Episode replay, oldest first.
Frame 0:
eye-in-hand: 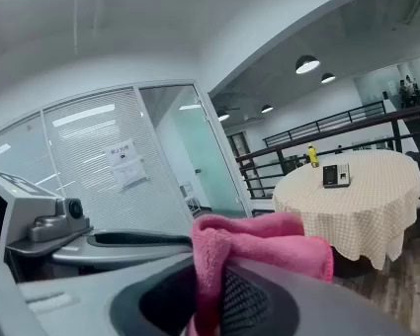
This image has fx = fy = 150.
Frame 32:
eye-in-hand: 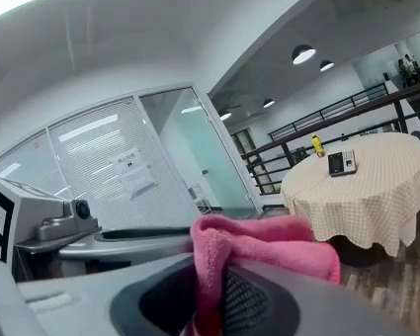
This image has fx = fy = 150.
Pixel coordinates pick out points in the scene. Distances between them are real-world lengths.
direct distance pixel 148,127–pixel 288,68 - 6.66 meters
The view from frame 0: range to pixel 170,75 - 2.11 meters
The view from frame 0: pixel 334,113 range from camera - 5.39 meters
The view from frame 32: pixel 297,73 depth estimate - 5.42 meters
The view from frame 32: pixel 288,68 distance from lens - 5.42 meters
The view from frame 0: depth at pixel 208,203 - 3.45 meters
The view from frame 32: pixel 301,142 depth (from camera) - 7.04 meters
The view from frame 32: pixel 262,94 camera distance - 6.35 meters
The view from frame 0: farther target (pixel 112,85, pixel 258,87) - pixel 258,87
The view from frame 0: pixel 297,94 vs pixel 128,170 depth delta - 4.41 meters
